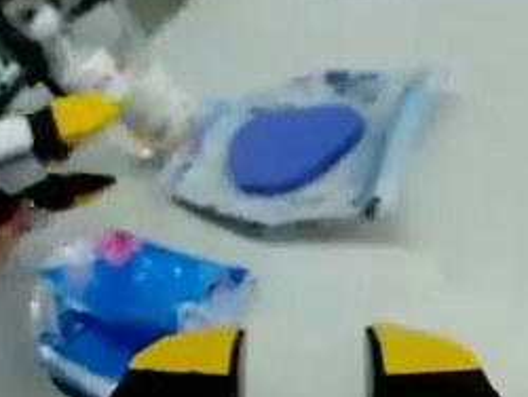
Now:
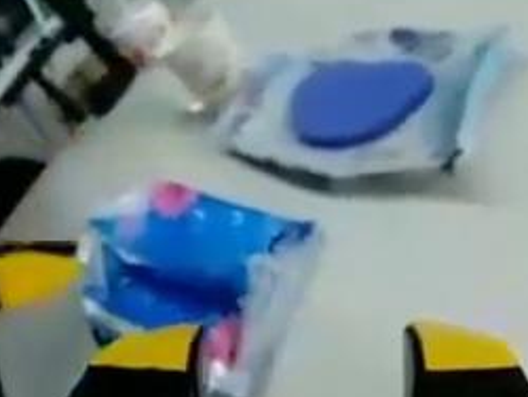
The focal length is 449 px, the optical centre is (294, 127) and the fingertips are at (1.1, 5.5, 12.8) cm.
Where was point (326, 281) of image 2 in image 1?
[257, 328]
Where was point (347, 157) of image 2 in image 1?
[279, 204]
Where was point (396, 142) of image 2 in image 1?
[324, 188]
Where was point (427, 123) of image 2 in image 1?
[354, 168]
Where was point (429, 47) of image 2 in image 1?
[359, 89]
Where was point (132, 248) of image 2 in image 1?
[81, 297]
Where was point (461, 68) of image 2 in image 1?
[389, 111]
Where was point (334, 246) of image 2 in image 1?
[265, 293]
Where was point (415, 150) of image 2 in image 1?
[339, 197]
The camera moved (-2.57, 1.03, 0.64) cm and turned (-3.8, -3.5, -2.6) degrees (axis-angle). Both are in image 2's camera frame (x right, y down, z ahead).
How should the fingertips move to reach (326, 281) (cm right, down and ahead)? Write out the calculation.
Match in image 1: (257, 328)
Lens distortion: too large to triangulate
Depth ≈ 21.5 cm
Right of the camera ≈ 1.6 cm
Down from the camera ≈ 7.8 cm
Offset = (right, down, depth) - fingertips = (1.6, 7.8, 21.5) - (1.1, 5.5, 12.8) = (0.5, 2.3, 8.7) cm
Between the fingers? no
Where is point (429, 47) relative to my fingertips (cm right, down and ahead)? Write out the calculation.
Match in image 1: (359, 89)
Lens distortion: too large to triangulate
Depth ≈ 27.6 cm
Right of the camera ≈ 8.7 cm
Down from the camera ≈ -5.1 cm
Offset = (right, down, depth) - fingertips = (8.7, -5.1, 27.6) - (1.1, 5.5, 12.8) = (7.6, -10.6, 14.8) cm
Between the fingers? no
